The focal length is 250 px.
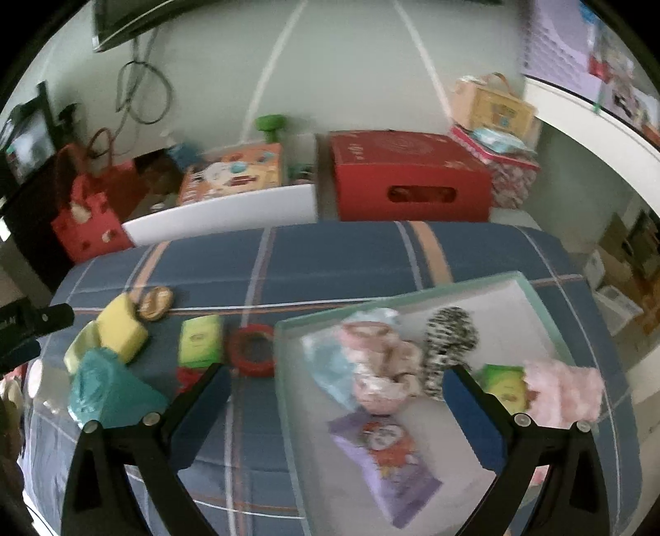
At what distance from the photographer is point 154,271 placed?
33.2cm

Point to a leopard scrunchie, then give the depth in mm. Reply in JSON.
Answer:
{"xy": [449, 342], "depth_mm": 199}

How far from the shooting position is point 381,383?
181 millimetres

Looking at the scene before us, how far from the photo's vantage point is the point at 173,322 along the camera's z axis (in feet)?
0.89

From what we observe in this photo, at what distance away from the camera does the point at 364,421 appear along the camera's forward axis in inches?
6.60

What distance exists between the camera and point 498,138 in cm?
40.4

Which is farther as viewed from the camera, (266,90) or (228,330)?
(266,90)

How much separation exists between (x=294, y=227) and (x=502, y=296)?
1.015 feet

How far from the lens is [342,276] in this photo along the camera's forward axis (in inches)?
12.08

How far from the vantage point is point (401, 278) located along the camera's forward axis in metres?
0.30

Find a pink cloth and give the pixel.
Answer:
[565,395]

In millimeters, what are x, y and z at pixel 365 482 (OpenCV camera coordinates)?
(25, 159, 165)

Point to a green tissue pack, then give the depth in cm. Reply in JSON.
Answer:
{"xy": [501, 382], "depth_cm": 18.4}

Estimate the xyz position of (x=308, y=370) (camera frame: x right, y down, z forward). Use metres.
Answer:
(-0.025, 0.076, 0.232)

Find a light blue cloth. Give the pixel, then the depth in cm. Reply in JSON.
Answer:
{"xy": [330, 363], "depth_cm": 21.6}

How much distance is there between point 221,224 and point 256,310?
221 mm

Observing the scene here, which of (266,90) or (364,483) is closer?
(364,483)

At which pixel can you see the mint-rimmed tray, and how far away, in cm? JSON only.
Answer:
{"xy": [529, 290], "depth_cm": 24.5}

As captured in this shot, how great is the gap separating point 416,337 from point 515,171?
1.758 ft

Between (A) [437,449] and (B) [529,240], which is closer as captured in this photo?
(A) [437,449]

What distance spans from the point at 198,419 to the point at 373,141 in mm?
594

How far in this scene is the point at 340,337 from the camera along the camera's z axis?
0.592 feet

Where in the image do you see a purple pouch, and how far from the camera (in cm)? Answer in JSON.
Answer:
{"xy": [384, 462], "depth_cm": 15.1}
